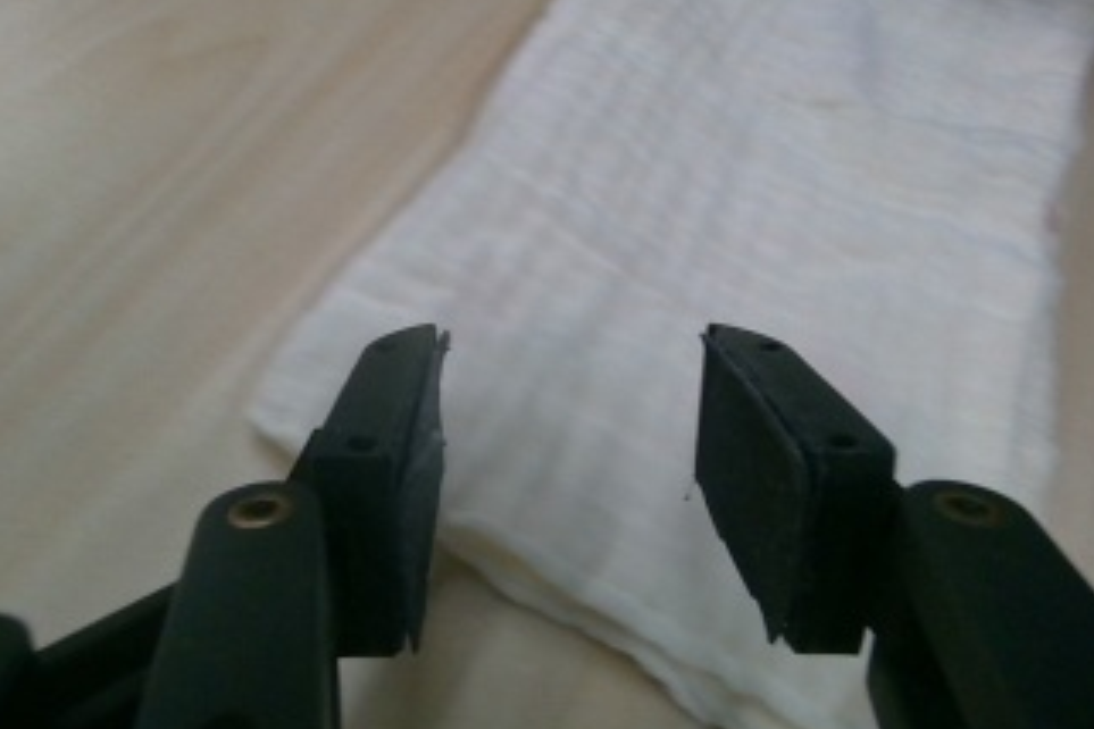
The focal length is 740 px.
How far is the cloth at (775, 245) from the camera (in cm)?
16.9
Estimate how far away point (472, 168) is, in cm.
16.9
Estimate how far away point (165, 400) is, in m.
0.13
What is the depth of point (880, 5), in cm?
22.2
